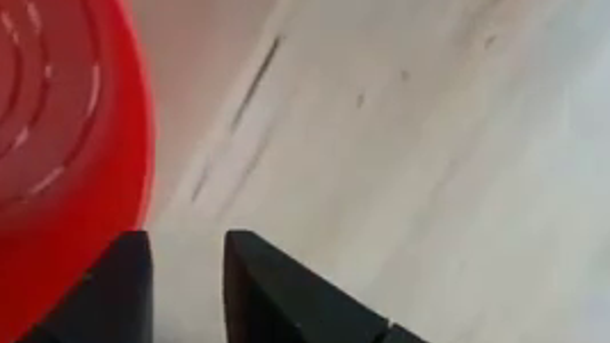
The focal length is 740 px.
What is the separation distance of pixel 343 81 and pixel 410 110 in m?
0.015

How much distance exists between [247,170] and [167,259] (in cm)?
3.1

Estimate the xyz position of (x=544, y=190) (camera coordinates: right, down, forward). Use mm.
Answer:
(50, 4, 176)

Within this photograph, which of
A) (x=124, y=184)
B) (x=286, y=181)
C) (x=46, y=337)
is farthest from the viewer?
(x=286, y=181)

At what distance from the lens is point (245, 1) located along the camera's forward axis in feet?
0.519

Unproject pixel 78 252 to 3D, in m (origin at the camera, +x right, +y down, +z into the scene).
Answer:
(-0.048, 0.018, 0.155)

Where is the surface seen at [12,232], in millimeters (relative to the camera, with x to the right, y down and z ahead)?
(-69, 15, 168)

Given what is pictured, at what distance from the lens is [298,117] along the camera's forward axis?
168 mm

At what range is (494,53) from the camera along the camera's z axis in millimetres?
164

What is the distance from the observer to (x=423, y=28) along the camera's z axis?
6.35 inches

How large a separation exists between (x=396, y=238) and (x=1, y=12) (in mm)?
103

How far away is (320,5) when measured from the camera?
0.522 feet

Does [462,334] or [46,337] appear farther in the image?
[462,334]

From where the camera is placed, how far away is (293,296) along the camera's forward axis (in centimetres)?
8.5

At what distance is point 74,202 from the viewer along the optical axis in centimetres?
16.2

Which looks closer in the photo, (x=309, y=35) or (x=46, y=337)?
(x=46, y=337)

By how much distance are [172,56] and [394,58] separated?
47mm

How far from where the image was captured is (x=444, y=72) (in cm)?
16.5

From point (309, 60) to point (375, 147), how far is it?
25mm

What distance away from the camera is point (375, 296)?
0.186 meters

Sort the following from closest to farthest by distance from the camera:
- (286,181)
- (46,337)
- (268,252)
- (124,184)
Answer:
(46,337)
(268,252)
(124,184)
(286,181)

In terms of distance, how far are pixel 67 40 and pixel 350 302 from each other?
0.099 meters
